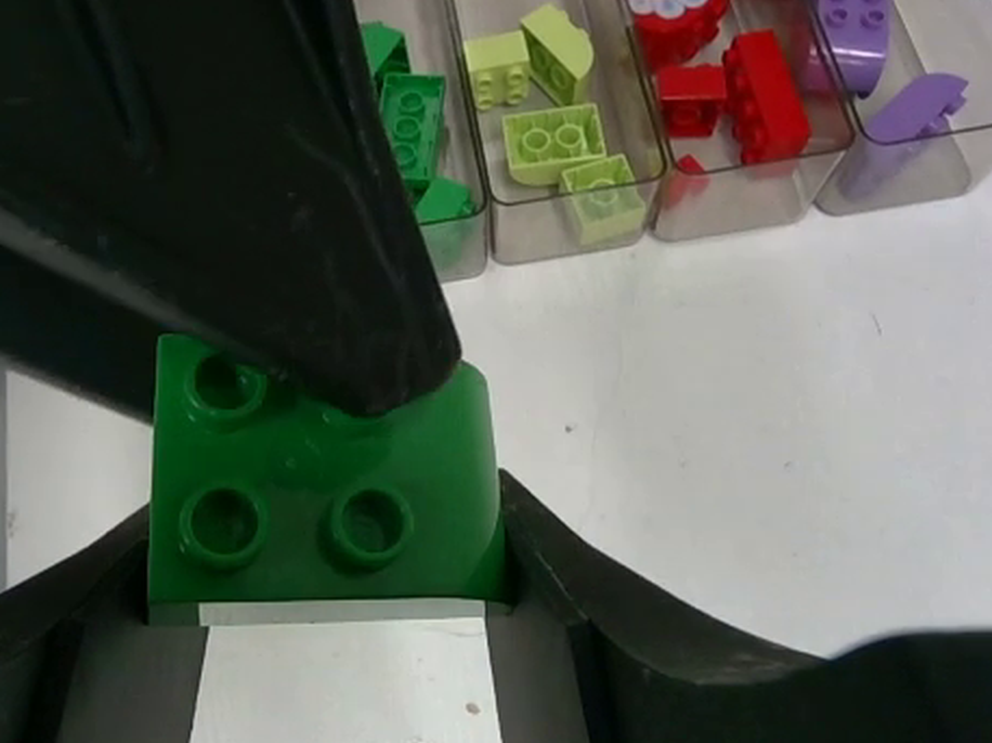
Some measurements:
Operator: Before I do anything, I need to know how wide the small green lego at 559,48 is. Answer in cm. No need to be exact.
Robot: around 3 centimeters
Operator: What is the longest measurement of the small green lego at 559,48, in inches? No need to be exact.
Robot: around 2 inches
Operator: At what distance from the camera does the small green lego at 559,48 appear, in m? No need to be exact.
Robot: around 0.42 meters
